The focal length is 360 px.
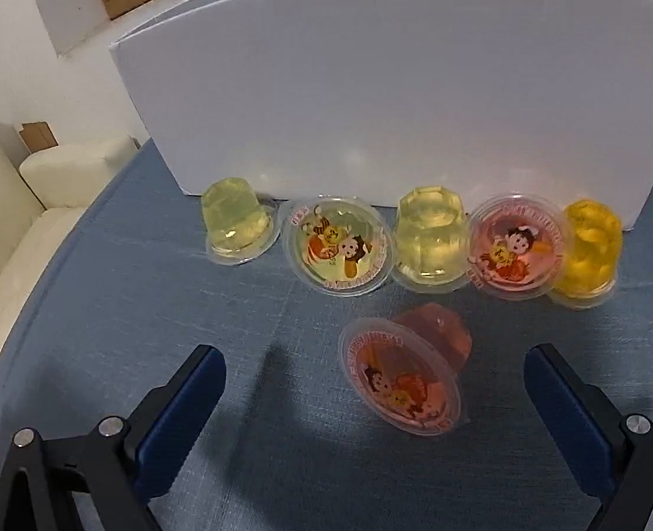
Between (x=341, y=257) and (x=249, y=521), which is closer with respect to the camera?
(x=249, y=521)

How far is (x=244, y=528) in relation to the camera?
107 millimetres

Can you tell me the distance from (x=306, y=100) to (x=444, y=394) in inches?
5.06

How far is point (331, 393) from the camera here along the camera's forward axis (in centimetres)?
13.5

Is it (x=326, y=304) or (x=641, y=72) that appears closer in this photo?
(x=641, y=72)

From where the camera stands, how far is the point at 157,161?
28.8 cm

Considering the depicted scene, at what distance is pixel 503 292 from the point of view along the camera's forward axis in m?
0.138

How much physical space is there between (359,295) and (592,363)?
0.341 ft

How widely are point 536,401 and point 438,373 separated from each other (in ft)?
0.111

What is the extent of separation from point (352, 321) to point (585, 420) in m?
0.101

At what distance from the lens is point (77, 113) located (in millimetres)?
688

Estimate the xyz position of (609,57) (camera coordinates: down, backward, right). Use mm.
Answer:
(-73, -81, 97)

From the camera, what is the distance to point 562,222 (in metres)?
0.116

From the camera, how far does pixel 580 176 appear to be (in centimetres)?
12.7

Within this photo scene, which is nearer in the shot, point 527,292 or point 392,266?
point 527,292

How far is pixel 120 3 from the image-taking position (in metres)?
0.601

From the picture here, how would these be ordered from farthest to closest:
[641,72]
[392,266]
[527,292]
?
[392,266]
[527,292]
[641,72]

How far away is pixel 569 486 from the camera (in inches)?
3.43

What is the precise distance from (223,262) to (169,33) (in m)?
0.122

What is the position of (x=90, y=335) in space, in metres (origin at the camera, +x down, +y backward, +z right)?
(0.043, -0.183, -0.144)

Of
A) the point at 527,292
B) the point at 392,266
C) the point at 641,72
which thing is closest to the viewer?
the point at 641,72

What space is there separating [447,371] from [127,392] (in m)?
0.151

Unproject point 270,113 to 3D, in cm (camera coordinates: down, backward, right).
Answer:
(-7.1, -15.9, -2.8)
